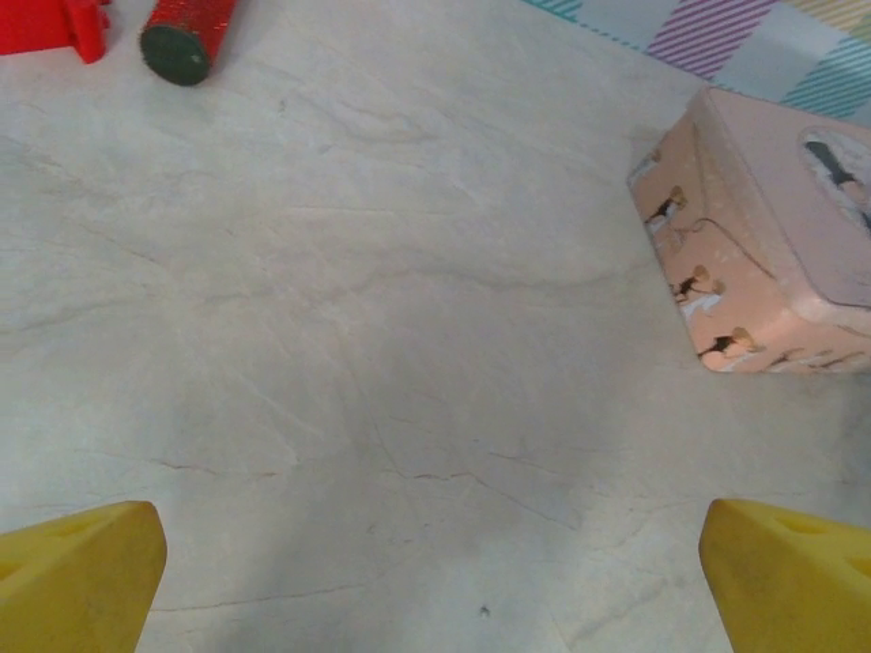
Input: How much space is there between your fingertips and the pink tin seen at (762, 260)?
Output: ~29.5 cm.
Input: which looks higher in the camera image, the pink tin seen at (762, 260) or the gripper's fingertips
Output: The pink tin seen at (762, 260).
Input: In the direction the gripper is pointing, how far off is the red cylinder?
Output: ~27.1 cm.
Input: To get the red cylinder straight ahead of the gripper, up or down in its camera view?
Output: Up.
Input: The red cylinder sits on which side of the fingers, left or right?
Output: Left.
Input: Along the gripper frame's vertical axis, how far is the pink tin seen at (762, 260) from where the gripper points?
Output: 2.6 cm down.
